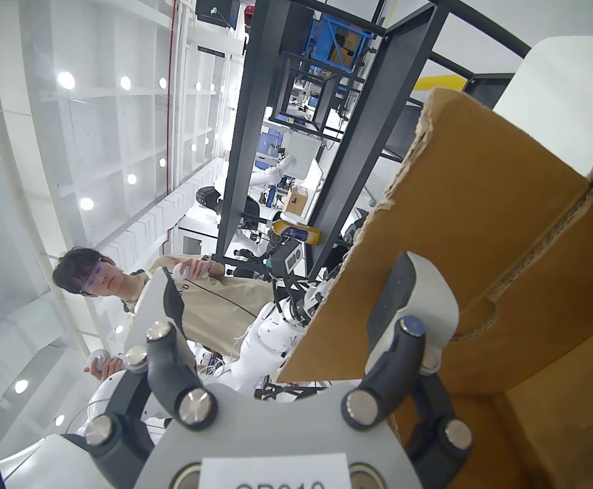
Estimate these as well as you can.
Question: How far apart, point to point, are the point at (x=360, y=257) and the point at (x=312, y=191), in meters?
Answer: 1.583 m

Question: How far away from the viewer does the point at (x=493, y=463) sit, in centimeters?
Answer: 18.2 cm

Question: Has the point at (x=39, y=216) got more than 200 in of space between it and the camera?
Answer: No

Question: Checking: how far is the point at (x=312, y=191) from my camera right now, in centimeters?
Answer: 163.4 cm

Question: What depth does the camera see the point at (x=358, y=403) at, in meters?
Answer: 0.055 m

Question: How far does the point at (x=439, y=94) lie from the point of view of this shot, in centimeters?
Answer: 7.8 cm

